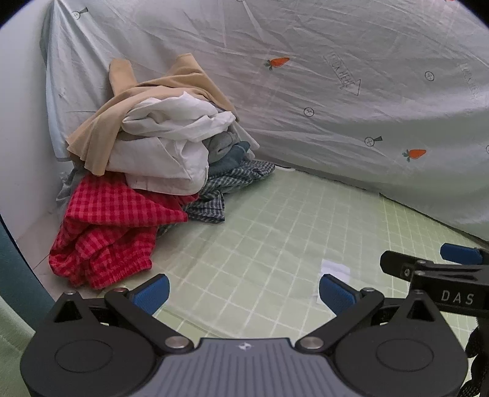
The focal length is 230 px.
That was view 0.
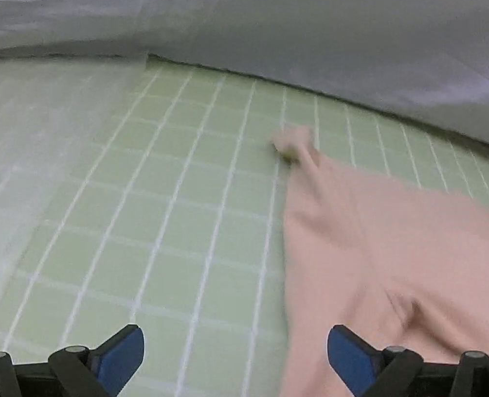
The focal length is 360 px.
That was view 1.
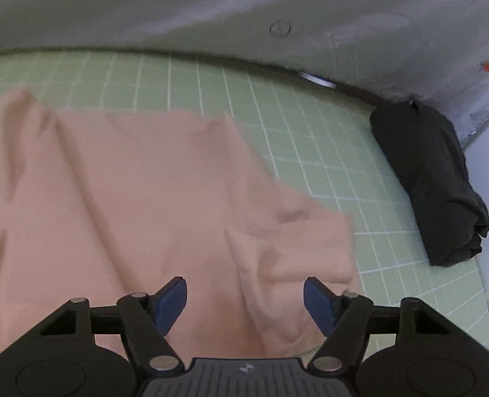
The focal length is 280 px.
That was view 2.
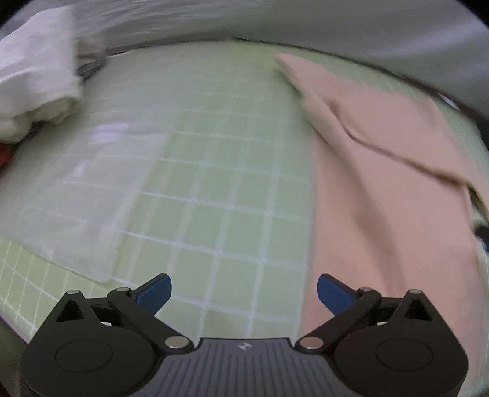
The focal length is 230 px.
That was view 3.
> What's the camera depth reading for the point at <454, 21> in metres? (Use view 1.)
0.318 meters
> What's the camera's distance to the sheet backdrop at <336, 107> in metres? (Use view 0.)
0.527 meters
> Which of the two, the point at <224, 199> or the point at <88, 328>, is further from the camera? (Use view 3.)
The point at <224, 199>
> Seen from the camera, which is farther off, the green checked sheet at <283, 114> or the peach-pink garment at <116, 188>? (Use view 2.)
The green checked sheet
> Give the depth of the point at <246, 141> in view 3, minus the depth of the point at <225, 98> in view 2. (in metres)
-0.083 meters
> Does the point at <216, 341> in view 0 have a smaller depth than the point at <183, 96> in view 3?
Yep
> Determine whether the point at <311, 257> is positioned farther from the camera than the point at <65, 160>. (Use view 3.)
Nope
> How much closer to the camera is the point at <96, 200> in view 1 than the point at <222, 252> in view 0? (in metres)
0.122 meters
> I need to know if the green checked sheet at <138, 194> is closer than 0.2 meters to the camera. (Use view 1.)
Nope
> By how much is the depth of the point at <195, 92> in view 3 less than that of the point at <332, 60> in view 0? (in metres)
0.167 meters
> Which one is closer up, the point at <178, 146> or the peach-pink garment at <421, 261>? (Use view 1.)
The peach-pink garment at <421, 261>
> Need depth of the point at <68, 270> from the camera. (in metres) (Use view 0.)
0.277 meters
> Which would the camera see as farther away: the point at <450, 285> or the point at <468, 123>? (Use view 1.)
The point at <468, 123>
